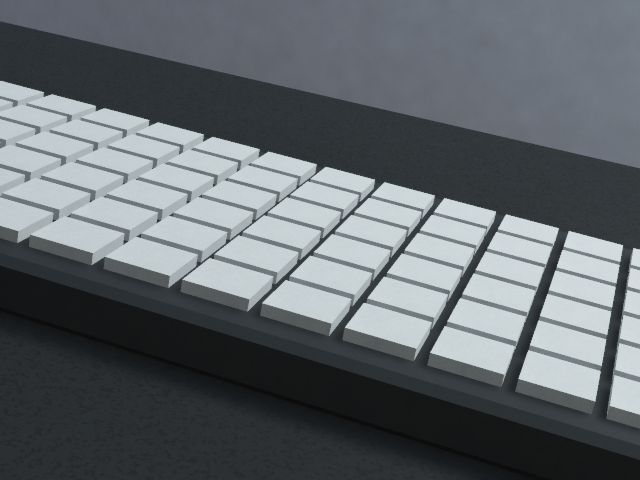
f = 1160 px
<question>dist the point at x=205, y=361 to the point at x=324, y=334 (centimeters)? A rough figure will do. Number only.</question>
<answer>3</answer>
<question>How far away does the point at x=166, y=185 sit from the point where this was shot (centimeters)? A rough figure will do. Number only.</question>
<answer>31</answer>
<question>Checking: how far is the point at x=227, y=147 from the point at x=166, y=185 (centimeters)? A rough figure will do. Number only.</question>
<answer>5</answer>
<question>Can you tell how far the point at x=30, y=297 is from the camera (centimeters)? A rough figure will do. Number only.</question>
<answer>26</answer>
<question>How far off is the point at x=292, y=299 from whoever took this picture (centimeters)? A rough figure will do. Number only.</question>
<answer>26</answer>
